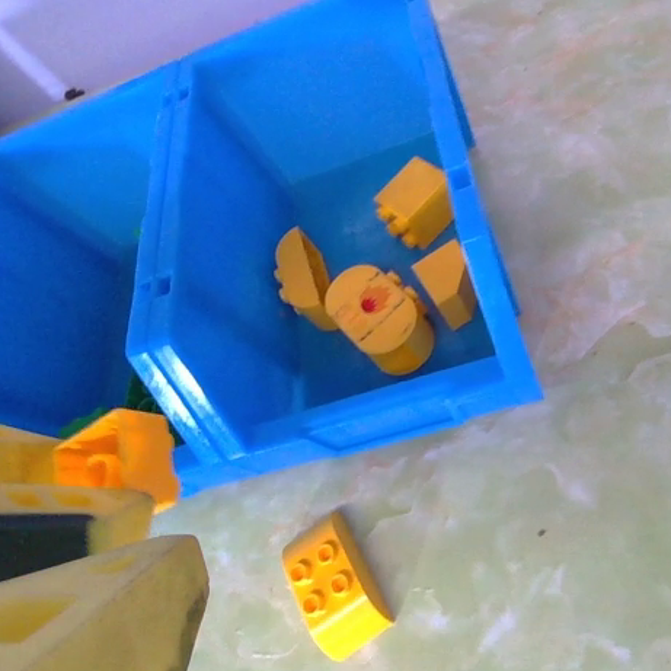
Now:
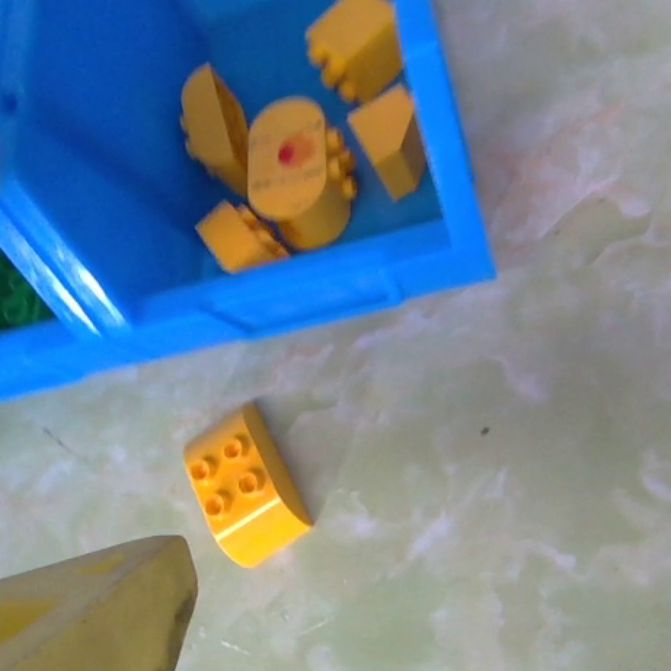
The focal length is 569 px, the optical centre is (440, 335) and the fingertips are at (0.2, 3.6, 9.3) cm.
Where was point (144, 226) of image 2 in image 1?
[251, 365]
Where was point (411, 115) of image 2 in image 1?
[464, 265]
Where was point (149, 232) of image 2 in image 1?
[255, 369]
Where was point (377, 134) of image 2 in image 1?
[437, 281]
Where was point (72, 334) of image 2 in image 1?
[198, 459]
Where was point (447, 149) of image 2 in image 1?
[495, 297]
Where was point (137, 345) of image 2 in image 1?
[246, 465]
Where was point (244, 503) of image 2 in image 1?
[336, 602]
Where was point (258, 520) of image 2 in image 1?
[347, 617]
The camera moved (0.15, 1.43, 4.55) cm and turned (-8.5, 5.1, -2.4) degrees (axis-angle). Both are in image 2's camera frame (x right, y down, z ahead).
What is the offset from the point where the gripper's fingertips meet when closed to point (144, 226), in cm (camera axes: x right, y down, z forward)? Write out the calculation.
Match in image 1: (251, 365)
Lens distortion: small
With the camera's turn undone = (251, 365) rotated by (8.5, -5.1, 2.4) degrees = (193, 271)
Disparity in x = 193 − 144 = 49 px
Pixels from centre = 193 − 440 = -247 px
Depth = (focal length × move right − pixels from centre × move ahead) / disparity = (569 × 0.15 − (-247) × 4.55) / 49 = (85.35 − (-1123.85)) / 49 = 1209.2 / 49 = 24.7 cm
Right of the camera ≈ -13.0 cm
Down from the camera ≈ -4.8 cm
From the fingertips = (right, down, depth) − fingertips = (-13.0, -4.8, 24.7) − (0.2, 3.6, 9.3) = (-13.2, -8.4, 15.4) cm
Would closing now pinch that exact spot? no
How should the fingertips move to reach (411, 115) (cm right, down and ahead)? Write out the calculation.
Match in image 1: (464, 265)
Lens distortion: small
With the camera's turn undone = (464, 265) rotated by (8.5, -5.1, 2.4) degrees = (418, 177)
Disparity in y = 177 − 115 = 62 px
Pixels from centre = 177 − 335 = -158 px
Depth = (focal length × move down − pixels from centre × move ahead) / disparity = (569 × 1.43 − (-158) × 4.55) / 62 = (813.67 − (-718.9)) / 62 = 1532.57 / 62 = 24.7 cm
Right of the camera = (x − centre x) × depth / focal length = (411 − 440) × 24.7 / 569 = -1.3 cm
Down from the camera = (y − centre y) × depth / focal length = (115 − 335) × 24.7 / 569 = -9.6 cm
From the fingertips = (right, down, depth) − fingertips = (-1.3, -9.6, 24.7) − (0.2, 3.6, 9.3) = (-1.5, -13.2, 15.4) cm
Would closing now pinch that exact spot? no
